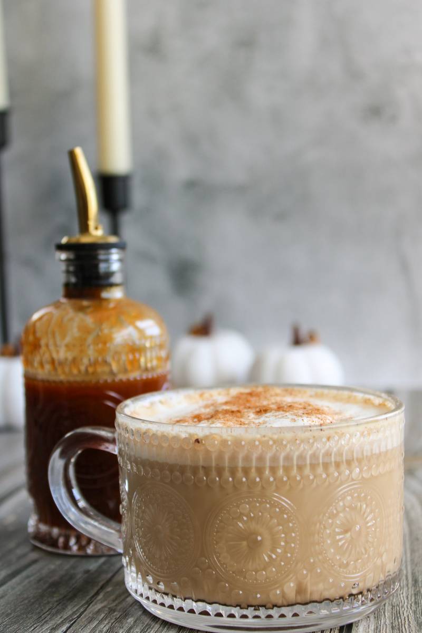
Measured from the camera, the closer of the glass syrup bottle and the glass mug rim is the glass mug rim.
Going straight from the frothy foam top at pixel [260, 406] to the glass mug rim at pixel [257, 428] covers 1.7 inches.
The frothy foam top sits 18.2 inches from the camera.
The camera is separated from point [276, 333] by 38.5 inches.
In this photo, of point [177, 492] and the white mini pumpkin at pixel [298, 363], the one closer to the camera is point [177, 492].
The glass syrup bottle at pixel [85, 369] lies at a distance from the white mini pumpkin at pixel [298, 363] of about 13.9 inches.
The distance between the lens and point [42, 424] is 20.4 inches.
